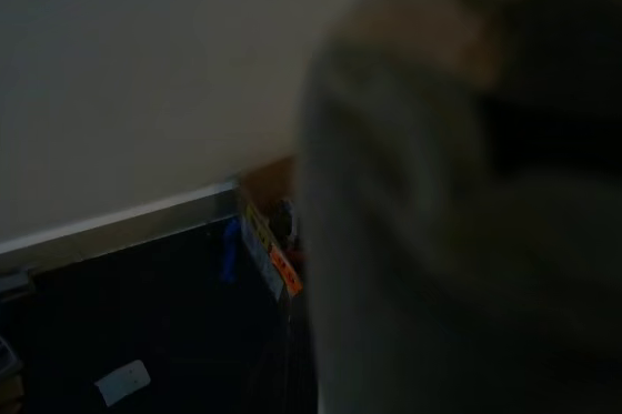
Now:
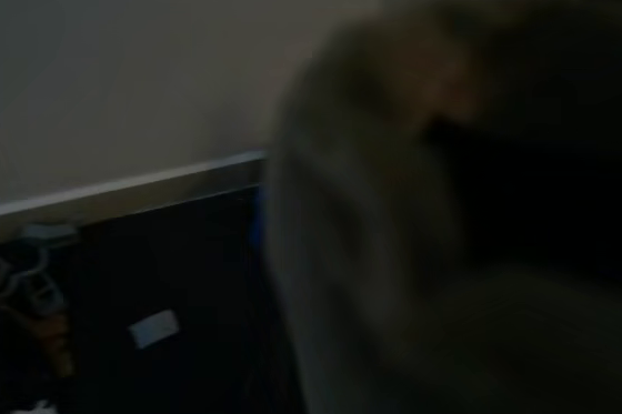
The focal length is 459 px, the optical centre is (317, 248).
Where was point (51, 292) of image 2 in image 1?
[4, 351]
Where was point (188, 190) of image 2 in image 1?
[152, 228]
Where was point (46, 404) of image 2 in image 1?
out of view
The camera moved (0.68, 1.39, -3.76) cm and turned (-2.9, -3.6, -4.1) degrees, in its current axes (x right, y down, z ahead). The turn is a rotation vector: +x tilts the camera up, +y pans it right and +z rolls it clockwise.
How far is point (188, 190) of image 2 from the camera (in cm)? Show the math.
In image 1: (152, 228)
Lens distortion: small
With the camera's turn undone = (152, 228) rotated by (2.9, 3.6, 4.1) degrees = (186, 195)
Parallax in y = 195 − 190 = 5 px, too small to triangulate
Depth by eye ≈ 80.2 cm
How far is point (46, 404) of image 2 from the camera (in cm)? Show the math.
In image 1: out of view, so can't triangulate
Depth by eye ≈ 61.5 cm
